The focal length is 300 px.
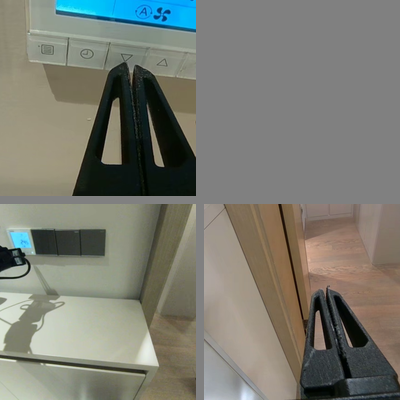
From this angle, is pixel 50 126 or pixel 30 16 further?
pixel 50 126

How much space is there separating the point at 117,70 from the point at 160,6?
29 millimetres

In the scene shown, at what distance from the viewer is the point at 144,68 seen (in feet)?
0.389

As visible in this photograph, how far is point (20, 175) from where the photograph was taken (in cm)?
22.7

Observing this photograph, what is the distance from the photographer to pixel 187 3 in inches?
4.04

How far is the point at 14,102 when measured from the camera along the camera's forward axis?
0.165 metres

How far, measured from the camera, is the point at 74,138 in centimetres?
19.1

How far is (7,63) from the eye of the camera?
14.5 centimetres

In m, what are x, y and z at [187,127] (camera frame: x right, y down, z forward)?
(0.054, 0.018, 0.178)

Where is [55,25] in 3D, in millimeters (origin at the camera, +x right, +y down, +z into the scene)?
(-15, -27, 109)

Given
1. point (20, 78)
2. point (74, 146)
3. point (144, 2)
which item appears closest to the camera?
point (144, 2)

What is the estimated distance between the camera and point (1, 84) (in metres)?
0.156

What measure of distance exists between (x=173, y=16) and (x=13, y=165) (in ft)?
0.527

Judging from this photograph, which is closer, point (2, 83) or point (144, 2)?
point (144, 2)

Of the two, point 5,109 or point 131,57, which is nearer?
point 131,57

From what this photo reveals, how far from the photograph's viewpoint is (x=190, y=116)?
0.170 meters

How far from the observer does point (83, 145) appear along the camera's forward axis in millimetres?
197

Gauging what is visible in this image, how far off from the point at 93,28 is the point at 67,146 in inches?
4.18

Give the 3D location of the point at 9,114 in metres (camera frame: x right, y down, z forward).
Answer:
(-0.050, 0.009, 0.174)

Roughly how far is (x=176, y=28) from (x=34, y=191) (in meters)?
0.187

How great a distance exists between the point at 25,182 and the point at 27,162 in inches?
1.21

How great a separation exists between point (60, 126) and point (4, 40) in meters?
0.067

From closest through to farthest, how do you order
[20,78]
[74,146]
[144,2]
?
[144,2]
[20,78]
[74,146]
